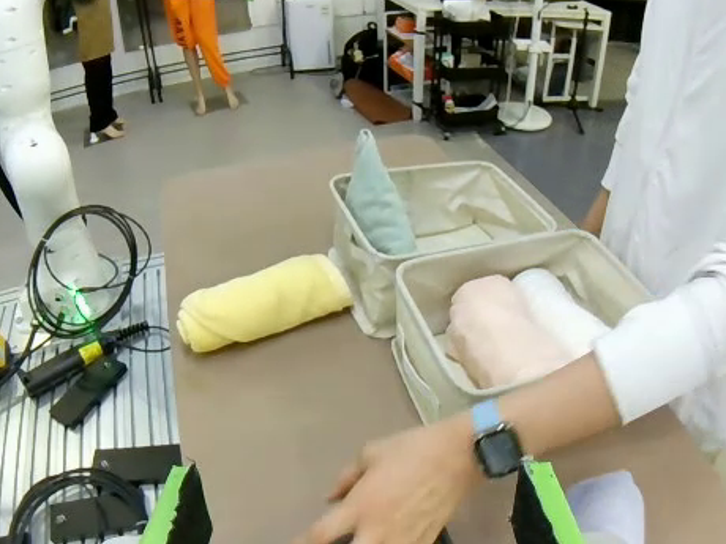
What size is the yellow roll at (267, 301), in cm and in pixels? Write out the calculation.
Real size ≈ 22.9 cm
Opposite edges: (179, 332), (341, 276)
Size in the image = √((341 - 179)² + (332 - 276)²) = 171 px
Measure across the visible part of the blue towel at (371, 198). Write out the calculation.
Real size ≈ 7.0 cm
Opposite edges: (350, 208), (394, 188)
Size in the image = √((394 - 350)² + (208 - 188)²) = 48 px
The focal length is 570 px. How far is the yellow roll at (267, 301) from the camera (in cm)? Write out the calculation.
Depth = focal length · real size / size in the image = 570 · 22.9 / 171 = 76.3 cm
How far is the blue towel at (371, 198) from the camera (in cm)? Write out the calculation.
Depth = focal length · real size / size in the image = 570 · 7.0 / 48 = 83.1 cm
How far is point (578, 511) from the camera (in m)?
0.51
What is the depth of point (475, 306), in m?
0.69
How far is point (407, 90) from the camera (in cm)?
364.3
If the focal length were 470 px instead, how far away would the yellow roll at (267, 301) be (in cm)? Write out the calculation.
Depth = focal length · real size / size in the image = 470 · 22.9 / 171 = 62.9 cm
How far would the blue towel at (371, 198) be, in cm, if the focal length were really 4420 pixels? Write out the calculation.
Depth = focal length · real size / size in the image = 4420 · 7.0 / 48 = 644.6 cm
